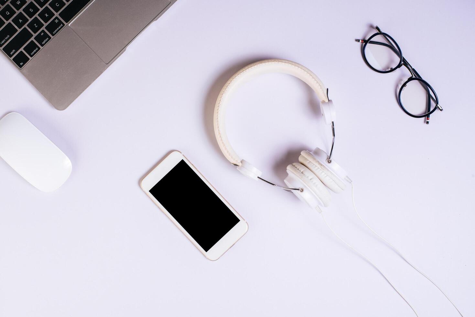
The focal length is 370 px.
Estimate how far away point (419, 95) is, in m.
0.48
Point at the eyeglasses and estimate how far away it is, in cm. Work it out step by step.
Pixel: (392, 61)
Opposite edges: (370, 36), (431, 113)
Size in the image = sqrt((431 - 370)^2 + (113 - 36)^2) = 98 px
Real size ≈ 12.8 cm
Distance from the camera = focal length * real size / size in the image = 370 * 12.8 / 98 = 48.3 cm
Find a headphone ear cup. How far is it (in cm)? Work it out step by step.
Pixel: (321, 172)
Opposite edges: (300, 153), (342, 190)
Size in the image = sqrt((342 - 300)^2 + (190 - 153)^2) = 56 px
Real size ≈ 6.7 cm
Distance from the camera = focal length * real size / size in the image = 370 * 6.7 / 56 = 44.3 cm
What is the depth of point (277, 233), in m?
0.48
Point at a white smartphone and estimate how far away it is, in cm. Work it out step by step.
Pixel: (194, 205)
Opposite edges: (156, 165), (232, 245)
Size in the image = sqrt((232 - 156)^2 + (245 - 165)^2) = 110 px
Real size ≈ 14.1 cm
Distance from the camera = focal length * real size / size in the image = 370 * 14.1 / 110 = 47.4 cm
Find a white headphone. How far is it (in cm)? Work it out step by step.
Pixel: (309, 162)
Opposite edges: (242, 69), (329, 200)
Size in the image = sqrt((329 - 242)^2 + (200 - 69)^2) = 157 px
Real size ≈ 18.7 cm
Distance from the camera = focal length * real size / size in the image = 370 * 18.7 / 157 = 44.1 cm
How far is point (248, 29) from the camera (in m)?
0.47
